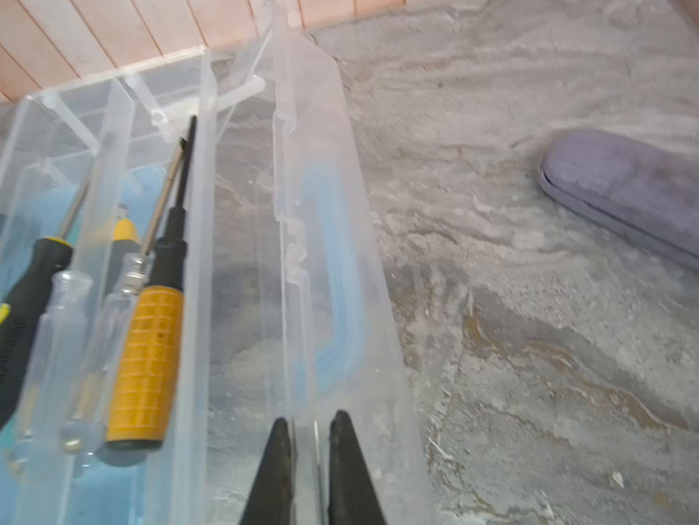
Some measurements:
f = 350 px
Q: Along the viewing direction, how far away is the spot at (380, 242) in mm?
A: It's roughly 311 mm from the lens.
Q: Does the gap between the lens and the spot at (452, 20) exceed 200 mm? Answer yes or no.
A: yes
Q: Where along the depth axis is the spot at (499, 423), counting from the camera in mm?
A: 257 mm.
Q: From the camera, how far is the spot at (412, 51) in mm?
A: Looks like 393 mm.
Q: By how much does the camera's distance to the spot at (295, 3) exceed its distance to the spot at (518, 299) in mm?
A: by 143 mm
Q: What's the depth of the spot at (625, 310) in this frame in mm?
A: Approximately 279 mm.
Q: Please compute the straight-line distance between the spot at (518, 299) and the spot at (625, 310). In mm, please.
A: It comes to 68 mm.
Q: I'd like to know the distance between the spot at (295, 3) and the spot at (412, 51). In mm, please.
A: Approximately 174 mm.
